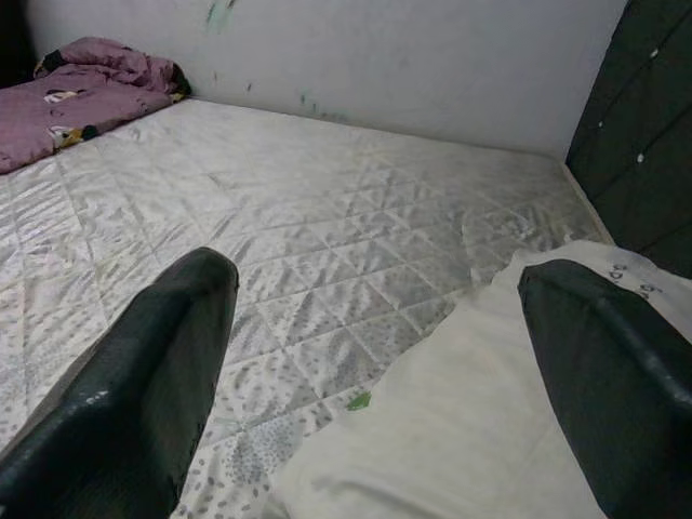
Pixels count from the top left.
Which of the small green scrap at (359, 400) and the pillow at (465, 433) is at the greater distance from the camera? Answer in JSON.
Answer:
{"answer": "small green scrap"}
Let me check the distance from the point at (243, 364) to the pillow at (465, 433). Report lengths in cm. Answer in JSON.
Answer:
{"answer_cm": 31.3}
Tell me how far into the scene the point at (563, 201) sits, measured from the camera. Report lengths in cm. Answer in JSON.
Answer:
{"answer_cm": 109.6}
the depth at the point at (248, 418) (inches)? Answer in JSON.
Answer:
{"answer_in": 19.8}
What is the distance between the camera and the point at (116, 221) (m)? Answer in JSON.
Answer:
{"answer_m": 0.823}
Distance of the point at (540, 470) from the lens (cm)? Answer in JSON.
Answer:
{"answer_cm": 32.0}
